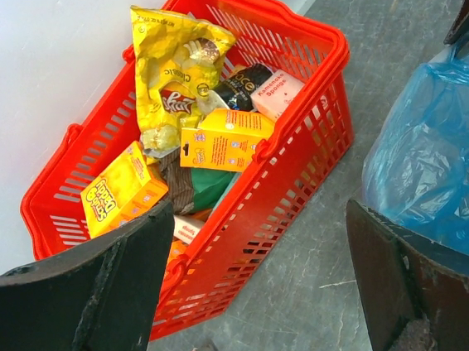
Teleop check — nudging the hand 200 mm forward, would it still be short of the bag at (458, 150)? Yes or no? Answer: no
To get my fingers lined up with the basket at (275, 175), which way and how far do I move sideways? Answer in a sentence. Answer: It comes to 17 mm right.
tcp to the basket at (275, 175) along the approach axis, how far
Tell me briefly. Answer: 166 mm more.
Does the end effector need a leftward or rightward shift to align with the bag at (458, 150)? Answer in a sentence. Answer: It's right for the bag at (458, 150).
